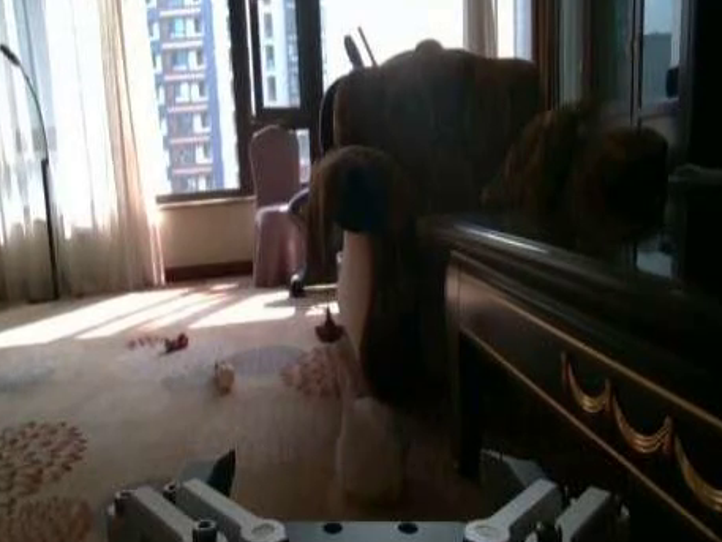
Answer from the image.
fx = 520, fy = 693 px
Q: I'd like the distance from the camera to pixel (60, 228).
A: Depth: 389.9 centimeters.
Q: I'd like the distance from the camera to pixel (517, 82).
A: Depth: 239.8 centimeters.
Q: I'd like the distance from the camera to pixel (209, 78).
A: Depth: 418.8 centimeters.
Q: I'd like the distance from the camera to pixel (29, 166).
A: Depth: 381.6 centimeters.
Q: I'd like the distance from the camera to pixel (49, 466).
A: Depth: 147.3 centimeters.
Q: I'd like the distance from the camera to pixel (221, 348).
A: Depth: 242.1 centimeters.
